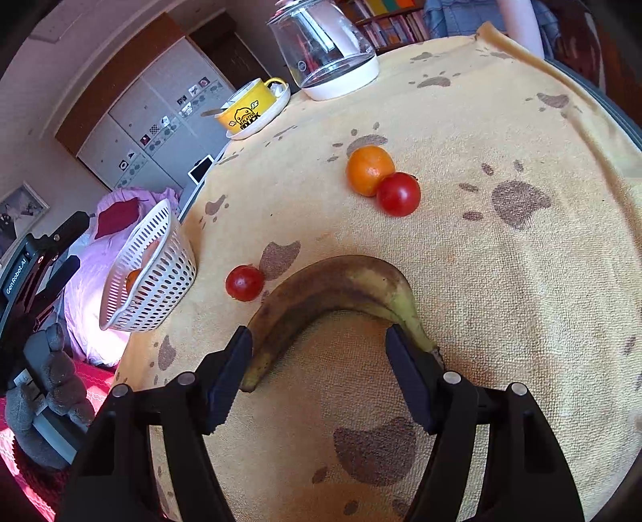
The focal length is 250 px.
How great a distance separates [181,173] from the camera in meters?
3.076

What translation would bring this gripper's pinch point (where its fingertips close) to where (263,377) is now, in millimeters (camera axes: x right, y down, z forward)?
(-37, 36, 16)

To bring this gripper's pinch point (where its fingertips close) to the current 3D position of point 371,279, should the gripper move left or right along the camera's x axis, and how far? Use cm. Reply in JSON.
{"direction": "right", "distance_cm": 2.6}

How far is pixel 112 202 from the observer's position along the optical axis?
159.4 centimetres

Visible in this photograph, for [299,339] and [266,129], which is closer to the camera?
[299,339]

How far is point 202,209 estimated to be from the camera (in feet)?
1.173

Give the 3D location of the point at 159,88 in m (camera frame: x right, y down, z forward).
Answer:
(-2.186, -2.426, 2.200)

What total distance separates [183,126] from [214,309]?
144.75 inches

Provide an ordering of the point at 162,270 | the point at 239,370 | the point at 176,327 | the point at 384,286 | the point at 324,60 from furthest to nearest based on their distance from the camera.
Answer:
the point at 324,60, the point at 176,327, the point at 162,270, the point at 384,286, the point at 239,370

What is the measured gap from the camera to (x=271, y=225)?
234mm

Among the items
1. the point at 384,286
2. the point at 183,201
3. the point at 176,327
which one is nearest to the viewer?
the point at 384,286

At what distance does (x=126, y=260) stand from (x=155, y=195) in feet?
6.715

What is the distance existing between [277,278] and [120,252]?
11.37 inches

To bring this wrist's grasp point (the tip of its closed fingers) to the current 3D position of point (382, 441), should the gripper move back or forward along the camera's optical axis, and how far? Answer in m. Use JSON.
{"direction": "back", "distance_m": 0.037}

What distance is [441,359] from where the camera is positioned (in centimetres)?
10.1

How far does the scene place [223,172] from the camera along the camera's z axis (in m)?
0.383

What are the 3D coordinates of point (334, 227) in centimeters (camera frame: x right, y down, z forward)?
(1.2, -2.8, 18.7)

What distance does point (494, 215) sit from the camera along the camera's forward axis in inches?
4.74

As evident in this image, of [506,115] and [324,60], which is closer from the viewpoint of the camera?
[506,115]

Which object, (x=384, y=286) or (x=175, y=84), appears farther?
(x=175, y=84)

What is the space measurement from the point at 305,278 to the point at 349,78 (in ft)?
1.136

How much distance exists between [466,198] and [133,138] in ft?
13.132

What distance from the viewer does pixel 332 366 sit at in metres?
0.128

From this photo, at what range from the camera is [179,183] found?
3.143 metres

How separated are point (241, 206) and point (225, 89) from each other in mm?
3542

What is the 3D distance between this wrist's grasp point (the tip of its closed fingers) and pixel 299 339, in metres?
0.026

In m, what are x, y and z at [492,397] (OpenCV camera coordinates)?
(0.062, 0.047, 0.062)
